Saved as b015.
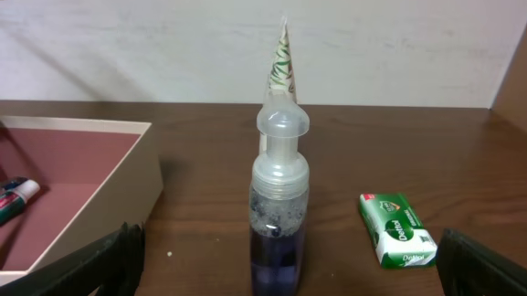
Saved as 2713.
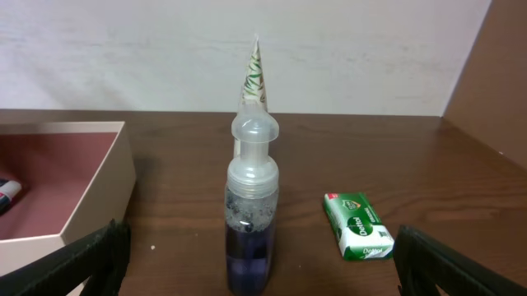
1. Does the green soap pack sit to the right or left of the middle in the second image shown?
right
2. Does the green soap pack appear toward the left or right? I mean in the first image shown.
right
